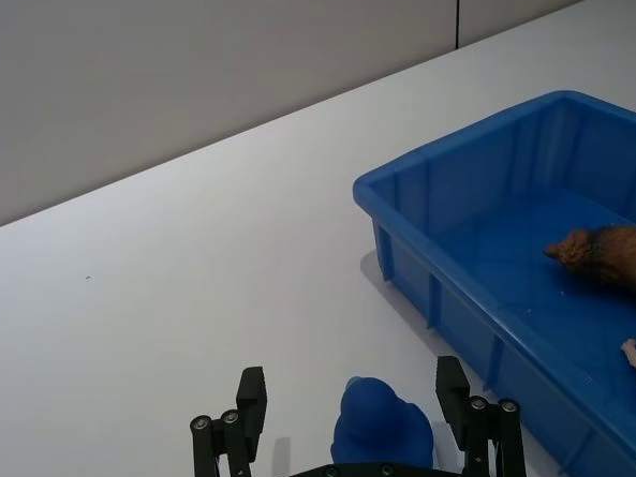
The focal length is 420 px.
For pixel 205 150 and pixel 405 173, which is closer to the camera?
pixel 405 173

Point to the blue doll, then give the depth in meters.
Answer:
(379,423), 0.160 meters

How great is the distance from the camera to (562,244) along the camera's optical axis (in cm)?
23.6

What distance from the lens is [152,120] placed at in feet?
1.382

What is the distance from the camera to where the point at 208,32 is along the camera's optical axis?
40.3 cm

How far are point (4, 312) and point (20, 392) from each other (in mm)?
80

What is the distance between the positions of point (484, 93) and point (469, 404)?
0.382m

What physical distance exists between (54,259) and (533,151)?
373 millimetres

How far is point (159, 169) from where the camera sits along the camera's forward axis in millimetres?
424

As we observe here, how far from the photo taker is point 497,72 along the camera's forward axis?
0.477 m

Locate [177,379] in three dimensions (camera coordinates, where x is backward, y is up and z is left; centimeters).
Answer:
(-24.4, -8.1, 8.1)

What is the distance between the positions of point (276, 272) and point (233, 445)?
0.503 ft

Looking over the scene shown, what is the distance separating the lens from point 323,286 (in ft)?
0.920

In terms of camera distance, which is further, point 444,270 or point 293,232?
point 293,232

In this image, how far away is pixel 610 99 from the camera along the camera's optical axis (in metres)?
0.399

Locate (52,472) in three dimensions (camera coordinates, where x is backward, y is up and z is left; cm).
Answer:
(-21.5, -11.8, 13.4)

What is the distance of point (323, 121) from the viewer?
44.9 cm

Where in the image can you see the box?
(433, 198)

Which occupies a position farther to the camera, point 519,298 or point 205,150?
point 205,150
